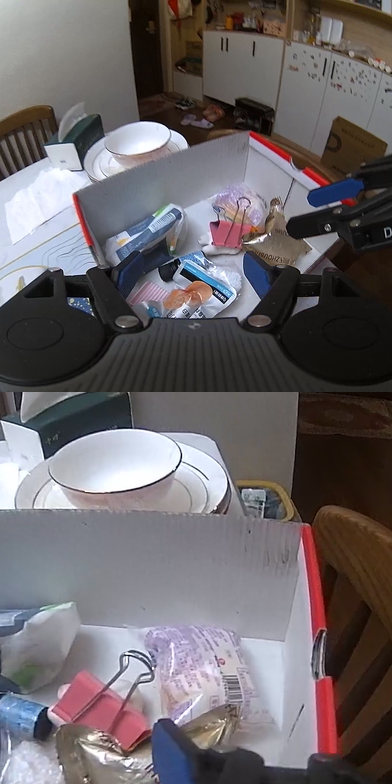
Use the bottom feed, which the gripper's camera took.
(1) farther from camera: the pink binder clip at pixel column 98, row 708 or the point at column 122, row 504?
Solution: the point at column 122, row 504
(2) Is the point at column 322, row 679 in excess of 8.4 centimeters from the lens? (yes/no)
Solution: yes
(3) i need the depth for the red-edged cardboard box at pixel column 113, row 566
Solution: approx. 32.5 centimeters
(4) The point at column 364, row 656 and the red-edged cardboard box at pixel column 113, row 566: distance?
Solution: approx. 31.4 centimeters
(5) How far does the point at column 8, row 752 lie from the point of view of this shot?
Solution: approx. 25.4 centimeters
